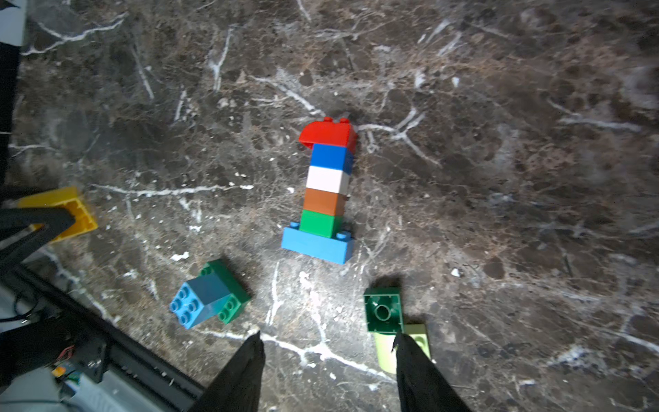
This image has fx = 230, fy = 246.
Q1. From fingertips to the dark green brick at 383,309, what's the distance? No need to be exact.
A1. 13 cm.

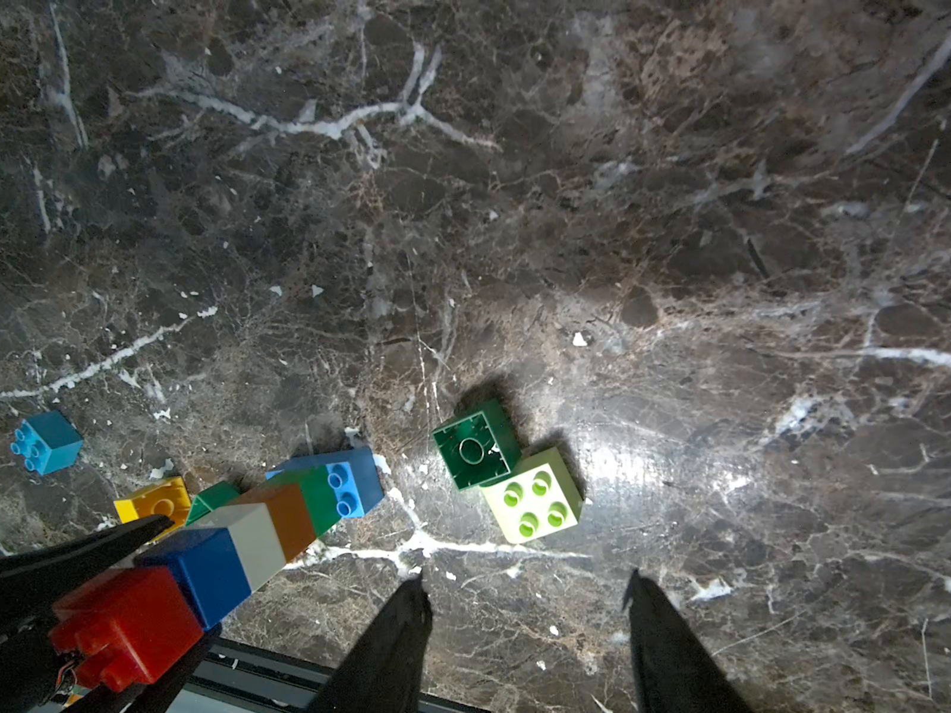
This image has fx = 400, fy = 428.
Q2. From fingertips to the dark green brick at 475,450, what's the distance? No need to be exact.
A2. 11 cm.

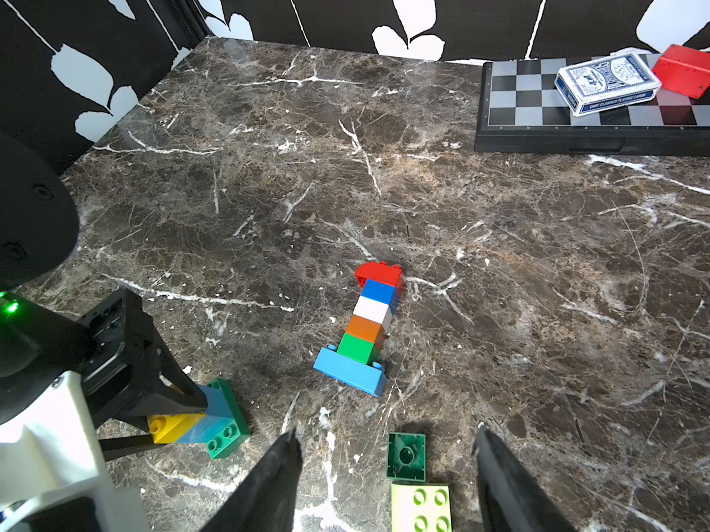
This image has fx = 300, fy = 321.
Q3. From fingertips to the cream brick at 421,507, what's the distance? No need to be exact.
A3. 19 cm.

